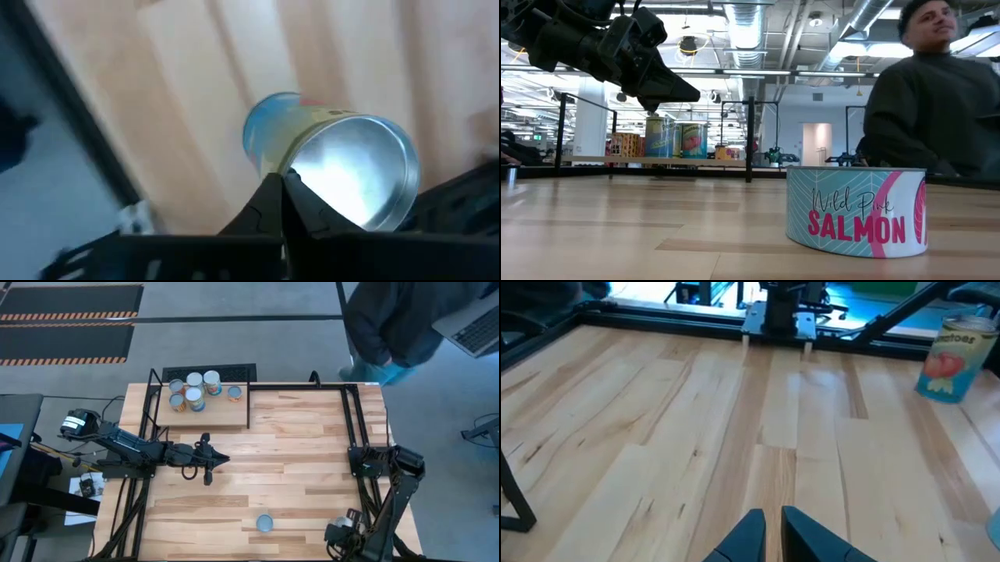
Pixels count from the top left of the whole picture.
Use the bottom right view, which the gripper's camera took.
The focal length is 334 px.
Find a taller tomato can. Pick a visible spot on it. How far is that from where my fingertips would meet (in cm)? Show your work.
Where the fingertips would meet: pixel (770, 522), depth ≈ 11.0 cm
Taller tomato can: pixel (958, 355), depth ≈ 42.9 cm
Forward = object depth - fingertip depth = 42.9 - 11.0 = 31.9 cm
Right of the fingertips ≈ 27.5 cm
Down from the fingertips ≈ -16.1 cm
Distance = sqrt(forward^2 + right^2 + down^2) = sqrt(31.9^2 + 27.5^2 + (-16.1)^2) = 45.1 cm
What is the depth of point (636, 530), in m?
0.263
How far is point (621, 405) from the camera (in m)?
0.402
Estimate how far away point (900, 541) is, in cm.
26.8
